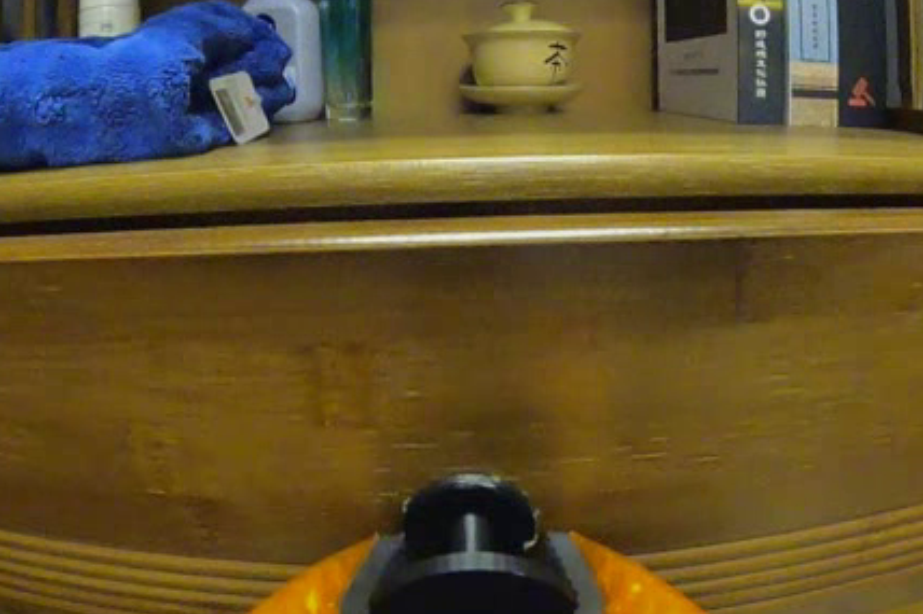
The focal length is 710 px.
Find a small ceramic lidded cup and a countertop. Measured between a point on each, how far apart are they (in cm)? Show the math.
Small ceramic lidded cup: pixel (520, 54), depth ≈ 46.6 cm
Countertop: pixel (460, 173), depth ≈ 20.8 cm
Difference across the image ≈ 14.5 cm
Depth difference = 46.6 − 20.8 = 25.8 cm
Distance = √(difference across the image² + depth difference²) = √(14.5² + 25.8²) = 29.6 cm
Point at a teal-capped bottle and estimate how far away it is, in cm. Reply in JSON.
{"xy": [346, 24], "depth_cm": 46.5}
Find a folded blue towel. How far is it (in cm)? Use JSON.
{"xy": [72, 98], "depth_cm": 23.0}
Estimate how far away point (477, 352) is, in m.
0.146
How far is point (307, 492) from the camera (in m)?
0.154
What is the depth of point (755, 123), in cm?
38.7
